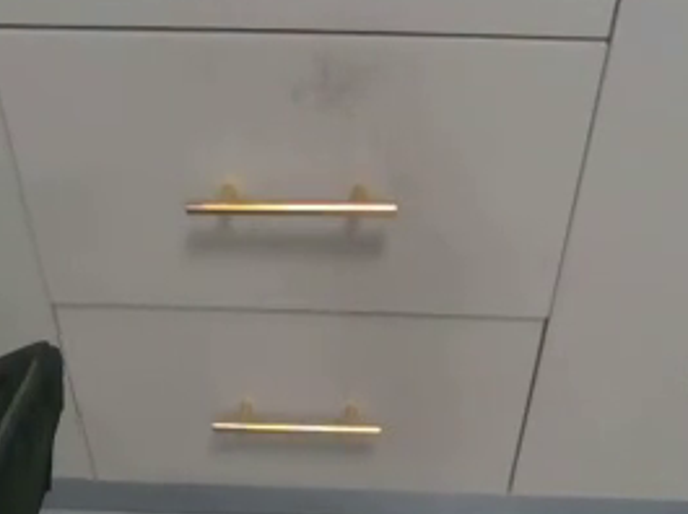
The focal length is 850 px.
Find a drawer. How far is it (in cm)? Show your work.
Pixel: (154, 115)
Opposite edges: (20, 163), (575, 180)
Size in pixels = √((575 − 20)² + (180 − 163)²) = 555 px
Physical size ≈ 39.6 cm
Distance = focal length × physical size / size in pixels = 850 × 39.6 / 555 = 60.6 cm
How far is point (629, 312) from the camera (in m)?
0.68
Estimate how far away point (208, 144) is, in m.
0.59
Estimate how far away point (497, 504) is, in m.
0.93
